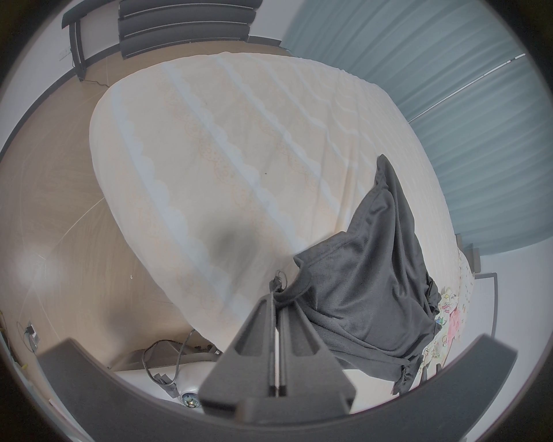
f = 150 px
From where the camera sits, does the spot at (338, 318) lie nearer than the spot at (158, 322)? Return a boolean.
Answer: true
The spot at (348, 193) vs the spot at (215, 216), which is nearer the lens?
Answer: the spot at (215, 216)
Need depth of the spot at (336, 185) from the camera. Give it in cm. Roughly is fine.
Answer: approx. 18 centimeters
